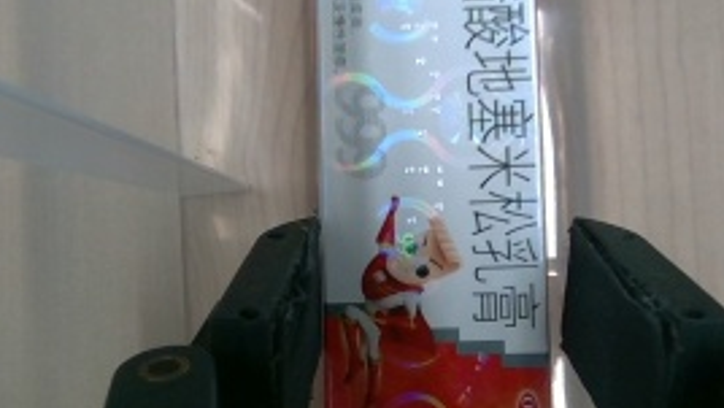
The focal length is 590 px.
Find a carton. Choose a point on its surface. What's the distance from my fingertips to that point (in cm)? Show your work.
Where the fingertips would meet: at (442, 271), depth ≈ 11.2 cm
Carton: at (438, 174), depth ≈ 9.0 cm
Ahead = object depth - fingertip depth = 9.0 - 11.2 = -2.2 cm
Right of the fingertips ≈ -0.2 cm
Down from the fingertips ≈ -1.7 cm
Straight-line distance = sqrt(ahead^2 + right^2 + down^2) = sqrt((-2.2)^2 + (-0.2)^2 + (-1.7)^2) = 2.8 cm
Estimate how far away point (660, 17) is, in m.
0.129
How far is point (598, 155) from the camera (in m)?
0.129
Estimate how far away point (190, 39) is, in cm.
13.0
